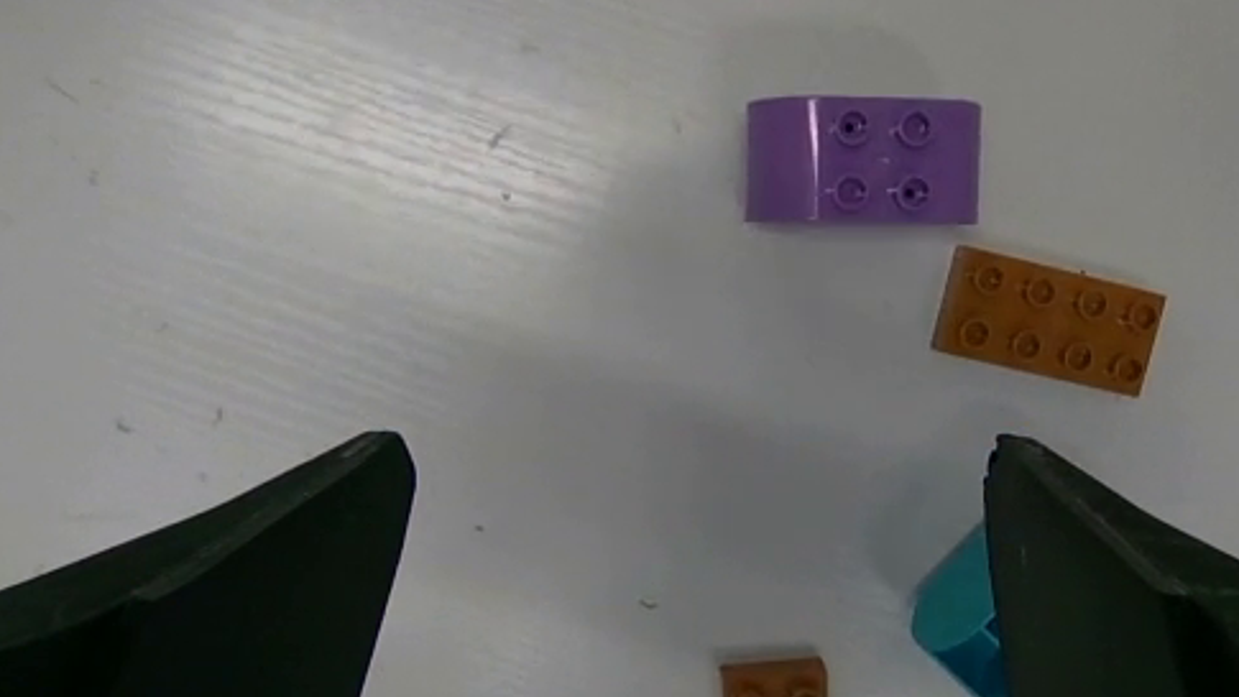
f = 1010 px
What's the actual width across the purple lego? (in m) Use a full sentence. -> In reality, the purple lego is 0.031 m wide.
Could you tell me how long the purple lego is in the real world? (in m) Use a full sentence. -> At its longest, the purple lego measures roughly 0.059 m.
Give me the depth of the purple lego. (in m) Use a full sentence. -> The purple lego sits 0.253 m from the camera.
